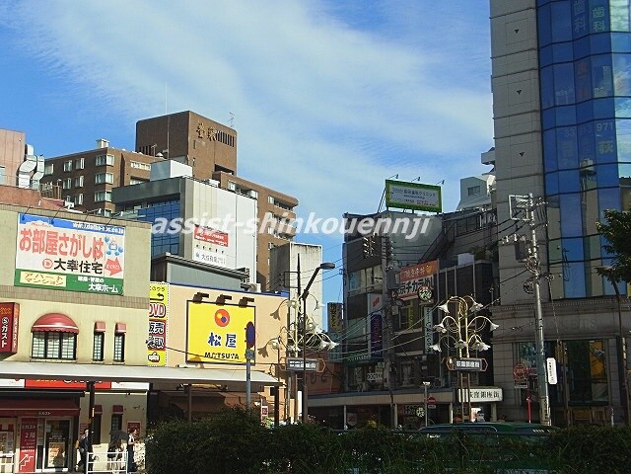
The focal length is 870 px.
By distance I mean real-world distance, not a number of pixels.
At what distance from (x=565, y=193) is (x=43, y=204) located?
3264 cm

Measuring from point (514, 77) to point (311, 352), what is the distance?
27.0 m

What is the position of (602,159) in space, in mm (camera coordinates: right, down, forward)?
(17687, -4763, 53656)

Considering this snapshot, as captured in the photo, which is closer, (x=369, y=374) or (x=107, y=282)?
(x=107, y=282)

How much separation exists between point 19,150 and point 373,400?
3089 cm

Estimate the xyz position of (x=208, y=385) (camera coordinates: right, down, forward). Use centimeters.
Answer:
(-570, 790, 4644)

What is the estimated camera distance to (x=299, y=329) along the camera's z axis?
181 ft

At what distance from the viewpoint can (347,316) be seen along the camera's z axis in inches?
2950

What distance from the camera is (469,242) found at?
71312 millimetres

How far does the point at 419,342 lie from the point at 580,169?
59.1 ft

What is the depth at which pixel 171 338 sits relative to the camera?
45781 mm

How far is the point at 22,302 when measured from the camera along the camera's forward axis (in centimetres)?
3881

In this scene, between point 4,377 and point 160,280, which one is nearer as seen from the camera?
point 4,377

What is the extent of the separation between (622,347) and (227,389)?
66.3ft

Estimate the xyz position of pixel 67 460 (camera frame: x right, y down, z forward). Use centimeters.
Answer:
(-1105, 995, 3884)

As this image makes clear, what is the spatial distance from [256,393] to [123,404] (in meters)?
8.76

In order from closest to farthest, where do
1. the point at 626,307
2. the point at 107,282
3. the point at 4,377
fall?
1. the point at 4,377
2. the point at 107,282
3. the point at 626,307

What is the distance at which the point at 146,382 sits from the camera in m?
38.8

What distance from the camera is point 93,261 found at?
41.2 m

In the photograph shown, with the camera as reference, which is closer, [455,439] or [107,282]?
[455,439]

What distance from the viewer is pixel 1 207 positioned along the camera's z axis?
128 ft

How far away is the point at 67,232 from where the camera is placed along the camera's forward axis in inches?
1590

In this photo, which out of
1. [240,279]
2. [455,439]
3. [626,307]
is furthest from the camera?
[240,279]
